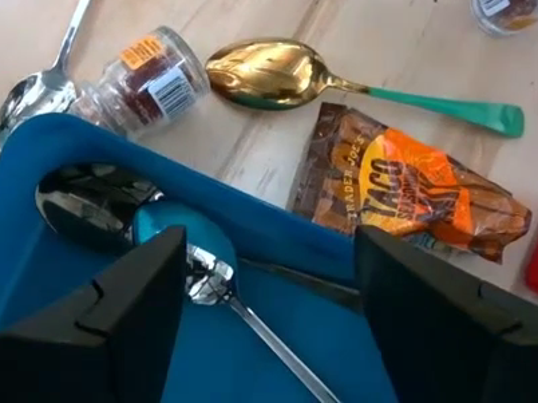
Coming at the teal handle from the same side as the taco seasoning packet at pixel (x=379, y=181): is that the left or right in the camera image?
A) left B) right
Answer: A
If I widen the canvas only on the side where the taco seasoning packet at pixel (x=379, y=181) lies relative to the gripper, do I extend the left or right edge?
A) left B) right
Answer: B
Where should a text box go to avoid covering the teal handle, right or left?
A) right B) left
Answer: B
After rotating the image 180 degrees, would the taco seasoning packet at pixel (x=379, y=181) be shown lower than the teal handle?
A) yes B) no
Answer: B
